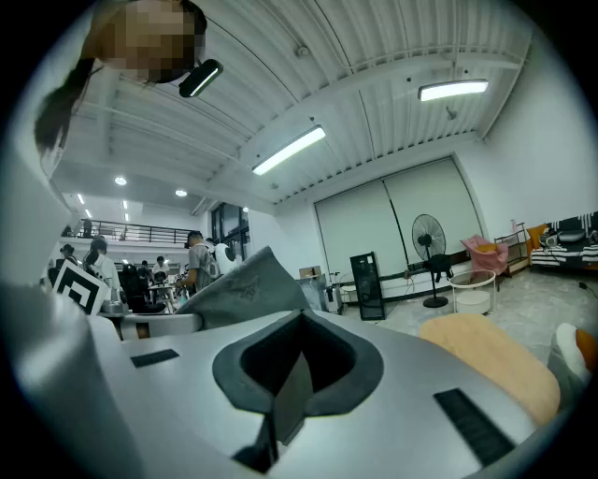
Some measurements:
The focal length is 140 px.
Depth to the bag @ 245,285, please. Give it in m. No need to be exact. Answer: 0.21
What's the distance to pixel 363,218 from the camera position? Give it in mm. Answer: 2989
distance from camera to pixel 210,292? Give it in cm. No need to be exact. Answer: 18
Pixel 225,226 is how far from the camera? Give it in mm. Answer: 6149
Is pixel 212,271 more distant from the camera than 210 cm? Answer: no
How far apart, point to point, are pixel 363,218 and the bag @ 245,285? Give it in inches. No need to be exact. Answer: 126
